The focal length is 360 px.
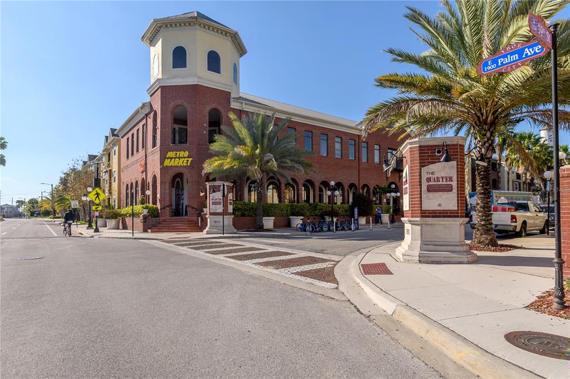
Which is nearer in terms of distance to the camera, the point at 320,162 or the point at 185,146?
the point at 185,146

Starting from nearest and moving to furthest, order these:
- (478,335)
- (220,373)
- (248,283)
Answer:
(220,373) → (478,335) → (248,283)

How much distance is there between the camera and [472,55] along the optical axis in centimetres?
1154

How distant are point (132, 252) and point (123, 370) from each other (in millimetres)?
10360

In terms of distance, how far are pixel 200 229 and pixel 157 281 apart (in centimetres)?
1851

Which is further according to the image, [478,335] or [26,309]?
[26,309]

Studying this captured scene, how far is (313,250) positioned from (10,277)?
8.63 metres

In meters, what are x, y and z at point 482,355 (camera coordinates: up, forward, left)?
(-1.66, 3.58, -1.98)

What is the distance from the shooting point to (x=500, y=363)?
11.2 feet

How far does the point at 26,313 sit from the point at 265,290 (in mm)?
3767

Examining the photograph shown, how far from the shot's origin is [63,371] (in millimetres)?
3418

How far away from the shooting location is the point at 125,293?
6.57m

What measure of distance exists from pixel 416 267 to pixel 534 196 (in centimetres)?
4268

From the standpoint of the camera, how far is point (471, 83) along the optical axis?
445 inches

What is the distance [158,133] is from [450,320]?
1049 inches

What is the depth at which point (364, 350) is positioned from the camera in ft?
13.1

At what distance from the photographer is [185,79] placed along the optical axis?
27.3 metres

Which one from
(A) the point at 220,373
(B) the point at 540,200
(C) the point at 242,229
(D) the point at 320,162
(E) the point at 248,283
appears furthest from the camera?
(B) the point at 540,200

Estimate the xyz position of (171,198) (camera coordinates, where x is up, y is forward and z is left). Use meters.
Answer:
(-0.69, 27.61, 8.79)

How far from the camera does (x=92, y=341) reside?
13.7ft

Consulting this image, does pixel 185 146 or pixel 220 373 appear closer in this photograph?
pixel 220 373

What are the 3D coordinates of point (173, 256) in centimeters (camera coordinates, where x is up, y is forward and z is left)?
(-222, 1190, 371)

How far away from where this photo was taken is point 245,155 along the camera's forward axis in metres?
22.7
